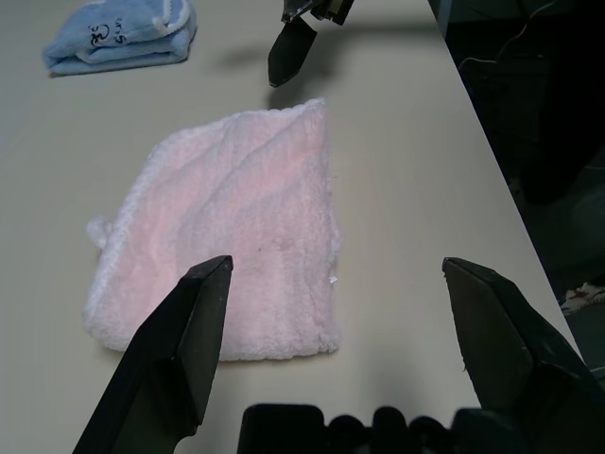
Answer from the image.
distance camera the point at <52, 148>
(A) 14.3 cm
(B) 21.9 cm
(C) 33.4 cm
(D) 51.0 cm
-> (C) 33.4 cm
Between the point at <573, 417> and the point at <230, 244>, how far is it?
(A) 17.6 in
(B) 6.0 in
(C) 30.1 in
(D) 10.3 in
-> (B) 6.0 in
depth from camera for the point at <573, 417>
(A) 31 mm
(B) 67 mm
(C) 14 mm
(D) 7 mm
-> (B) 67 mm
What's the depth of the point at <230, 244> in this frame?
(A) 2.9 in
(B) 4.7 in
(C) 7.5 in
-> (C) 7.5 in
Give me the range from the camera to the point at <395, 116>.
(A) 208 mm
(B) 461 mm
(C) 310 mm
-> (C) 310 mm
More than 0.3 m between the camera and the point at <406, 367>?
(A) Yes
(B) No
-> (B) No
